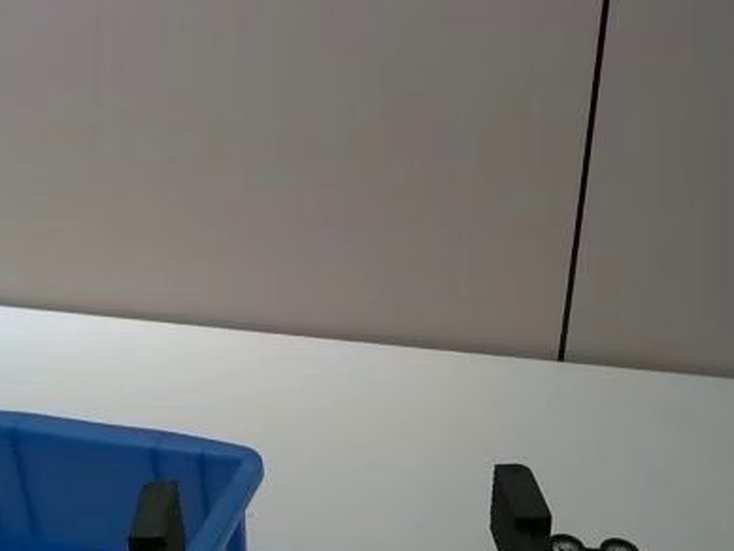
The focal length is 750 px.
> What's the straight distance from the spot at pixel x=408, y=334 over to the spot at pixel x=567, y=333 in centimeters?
The distance of the spot at pixel x=408, y=334 from the spot at pixel x=567, y=333 is about 11.9 cm.
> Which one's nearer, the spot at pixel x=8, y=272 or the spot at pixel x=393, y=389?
Weighing the spot at pixel x=8, y=272 against the spot at pixel x=393, y=389 for camera distance, the nearer is the spot at pixel x=393, y=389.
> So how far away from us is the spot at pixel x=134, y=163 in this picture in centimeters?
The estimated depth of the spot at pixel x=134, y=163 from the camera is 57.6 cm.
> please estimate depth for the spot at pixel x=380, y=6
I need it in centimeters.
The image puts the spot at pixel x=380, y=6 at a depth of 50.5 cm.
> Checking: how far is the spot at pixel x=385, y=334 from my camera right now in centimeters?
The spot at pixel x=385, y=334 appears at a camera distance of 59.3 cm.
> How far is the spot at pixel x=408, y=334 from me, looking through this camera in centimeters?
In camera coordinates, the spot at pixel x=408, y=334 has a depth of 59.0 cm.
